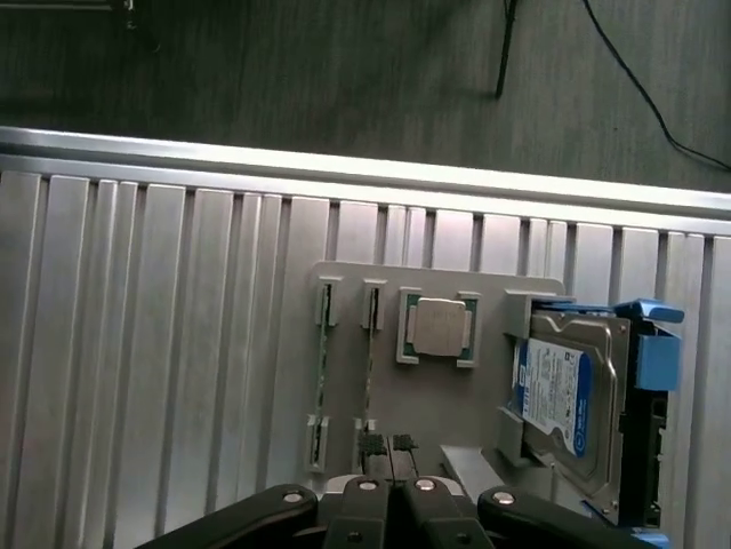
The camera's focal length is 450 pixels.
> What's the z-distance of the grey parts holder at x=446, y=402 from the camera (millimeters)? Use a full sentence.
The estimated depth of the grey parts holder at x=446, y=402 from the camera is 362 millimeters.
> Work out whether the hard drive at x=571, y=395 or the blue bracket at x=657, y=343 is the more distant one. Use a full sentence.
Of the hard drive at x=571, y=395 and the blue bracket at x=657, y=343, the camera is farther from the hard drive.
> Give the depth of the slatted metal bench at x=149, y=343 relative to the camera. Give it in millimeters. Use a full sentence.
Seen from the camera, the slatted metal bench at x=149, y=343 lies at a depth of 364 millimeters.
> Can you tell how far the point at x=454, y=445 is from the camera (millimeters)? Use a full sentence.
The scene depth at the point at x=454, y=445 is 362 millimeters.
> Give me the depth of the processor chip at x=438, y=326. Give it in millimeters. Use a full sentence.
The distance between the camera and the processor chip at x=438, y=326 comes out to 349 millimeters.
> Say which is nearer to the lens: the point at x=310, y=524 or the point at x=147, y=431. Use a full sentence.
Looking at the point at x=310, y=524 and the point at x=147, y=431, what sits nearer the lens is the point at x=310, y=524.
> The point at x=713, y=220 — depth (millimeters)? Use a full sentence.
The camera is separated from the point at x=713, y=220 by 381 millimeters.
